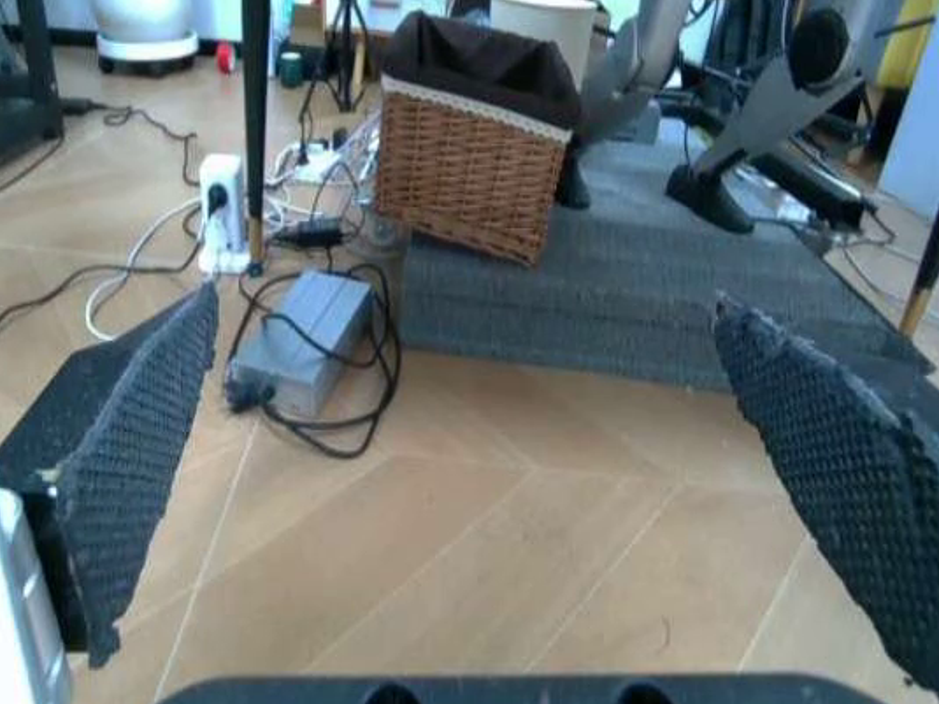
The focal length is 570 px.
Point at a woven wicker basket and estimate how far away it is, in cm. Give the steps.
Position in the image: (467, 172)
Edges: (381, 148), (551, 197)
Size in the image = sqrt((551 - 381)^2 + (197 - 148)^2) = 177 px
Real size ≈ 28.1 cm
Depth = focal length * real size / size in the image = 570 * 28.1 / 177 = 90.5 cm
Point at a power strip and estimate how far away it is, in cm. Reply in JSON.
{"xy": [327, 304], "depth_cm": 95.4}
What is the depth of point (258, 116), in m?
0.982
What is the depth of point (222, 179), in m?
1.069
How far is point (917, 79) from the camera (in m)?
1.645
